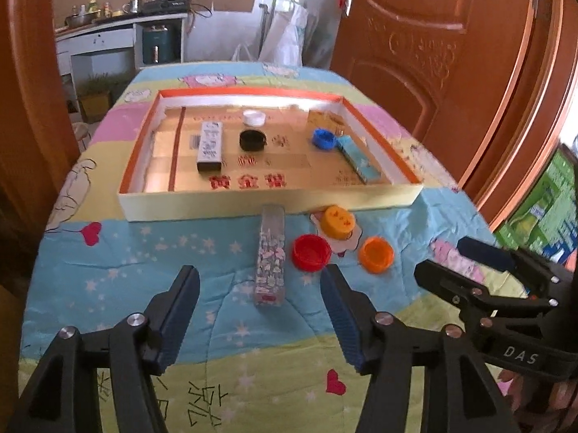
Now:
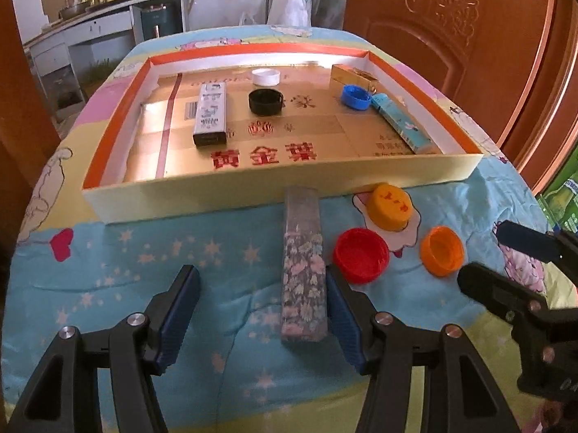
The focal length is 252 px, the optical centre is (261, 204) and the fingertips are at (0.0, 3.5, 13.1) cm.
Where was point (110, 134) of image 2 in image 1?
[134, 154]
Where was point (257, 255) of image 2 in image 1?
[239, 247]
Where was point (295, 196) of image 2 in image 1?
[268, 211]
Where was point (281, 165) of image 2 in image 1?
[260, 189]
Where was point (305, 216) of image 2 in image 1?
[275, 224]
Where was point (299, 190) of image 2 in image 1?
[272, 207]
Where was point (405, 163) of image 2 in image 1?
[354, 192]
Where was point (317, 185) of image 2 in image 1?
[285, 204]
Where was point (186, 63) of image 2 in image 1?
[189, 98]
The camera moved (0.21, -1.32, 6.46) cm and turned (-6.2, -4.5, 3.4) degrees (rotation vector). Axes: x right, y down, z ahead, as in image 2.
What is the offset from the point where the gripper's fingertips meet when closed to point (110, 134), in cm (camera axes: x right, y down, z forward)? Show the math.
Match in image 1: (134, 154)
Lens distortion: too large to triangulate
Estimated depth ≈ 15.6 cm
Right of the camera ≈ -11.2 cm
Down from the camera ≈ -5.2 cm
From the fingertips = (right, down, depth) - fingertips = (-11.2, -5.2, 15.6) - (0.0, 3.5, 13.1) = (-11.2, -8.7, 2.5) cm
Would closing now pinch that exact spot? no
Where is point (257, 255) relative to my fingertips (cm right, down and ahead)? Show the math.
Match in image 1: (239, 247)
Lens distortion: small
With the camera's turn undone = (239, 247) rotated by (6.2, 4.5, -3.4) degrees = (261, 220)
Shift in y = 220 - 255 = -35 px
Pixels from centre = 220 - 204 = 16 px
Depth = (focal length × move down - pixels from centre × move ahead) / shift = (252 × (-1.32) - 16 × 6.46) / (-35) = (-332.64 - 103.36) / (-35) = -436 / (-35) = 12.5 cm
Right of the camera = (x - centre x) × depth / focal length = (257 - 261) × 12.5 / 252 = -0.2 cm
Down from the camera = (y - centre y) × depth / focal length = (255 - 204) × 12.5 / 252 = 2.5 cm
From the fingertips = (right, down, depth) - fingertips = (-0.2, 2.5, 12.5) - (0.0, 3.5, 13.1) = (-0.2, -1.0, -0.6) cm
Would closing now pinch that exact spot? maybe
